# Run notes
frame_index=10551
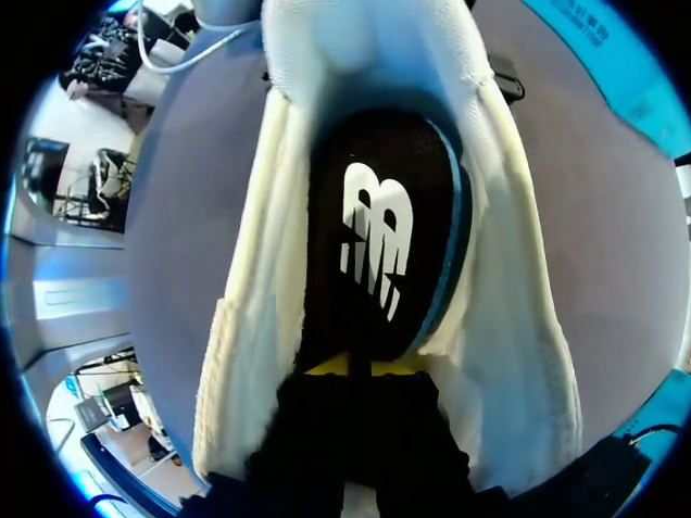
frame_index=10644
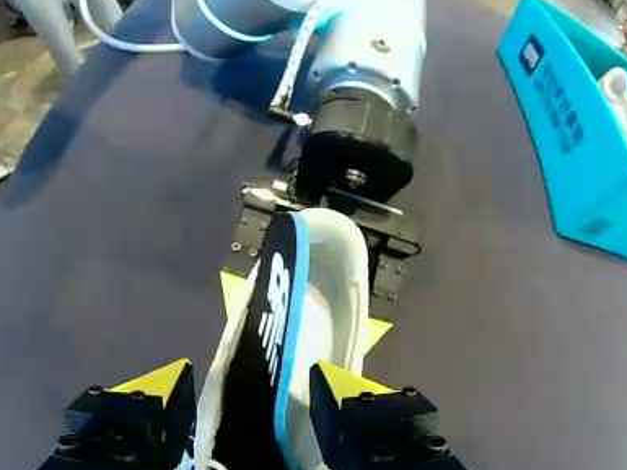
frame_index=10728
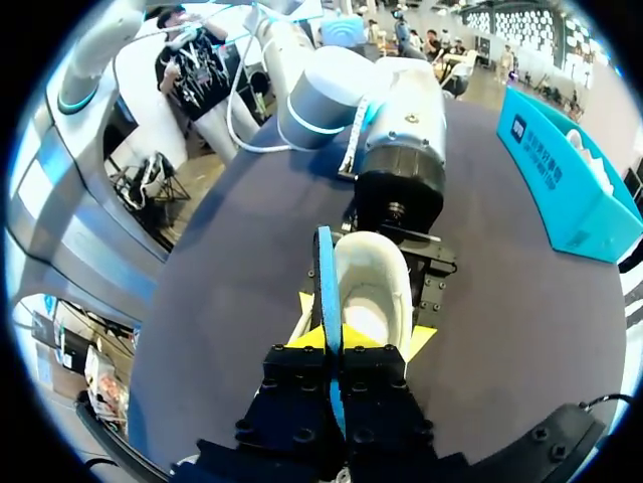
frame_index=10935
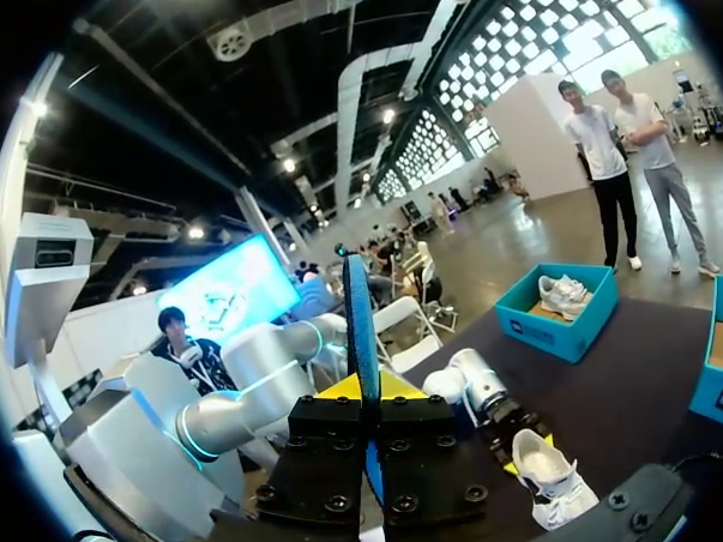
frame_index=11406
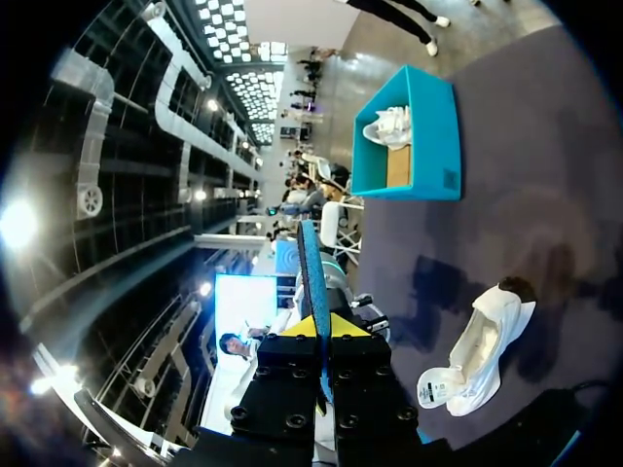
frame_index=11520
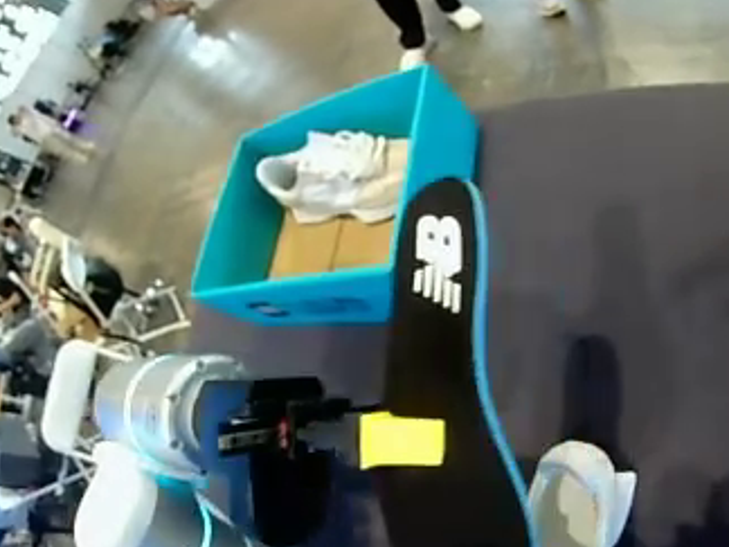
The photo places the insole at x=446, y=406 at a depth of 21.6cm.
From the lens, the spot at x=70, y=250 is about 210.3cm away.
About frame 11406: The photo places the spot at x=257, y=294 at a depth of 189.0cm.
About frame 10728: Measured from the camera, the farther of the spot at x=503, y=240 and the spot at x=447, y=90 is the spot at x=447, y=90.
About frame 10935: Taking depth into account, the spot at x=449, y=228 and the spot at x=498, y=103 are 399.1cm apart.
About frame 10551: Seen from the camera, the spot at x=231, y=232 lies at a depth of 15.4cm.
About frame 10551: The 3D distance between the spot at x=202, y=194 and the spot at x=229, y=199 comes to 3.7cm.
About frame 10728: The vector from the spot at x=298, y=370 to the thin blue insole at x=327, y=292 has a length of 4.1cm.
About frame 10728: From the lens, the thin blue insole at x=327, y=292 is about 10.3cm away.
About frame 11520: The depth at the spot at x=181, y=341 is 243.0cm.
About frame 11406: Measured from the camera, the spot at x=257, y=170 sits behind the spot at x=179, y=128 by 336.8cm.
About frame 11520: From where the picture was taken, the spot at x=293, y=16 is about 333.0cm away.
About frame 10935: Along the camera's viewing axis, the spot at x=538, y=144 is 407.4cm out.
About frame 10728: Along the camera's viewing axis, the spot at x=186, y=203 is 170.0cm out.
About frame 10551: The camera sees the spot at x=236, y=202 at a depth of 15.5cm.
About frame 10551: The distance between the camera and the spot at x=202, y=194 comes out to 16.5cm.
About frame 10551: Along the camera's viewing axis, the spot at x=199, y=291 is 16.2cm out.
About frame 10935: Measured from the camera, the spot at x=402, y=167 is 766.4cm away.
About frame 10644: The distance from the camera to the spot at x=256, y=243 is 22.9cm.
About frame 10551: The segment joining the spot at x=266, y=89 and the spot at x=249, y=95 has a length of 2.0cm.
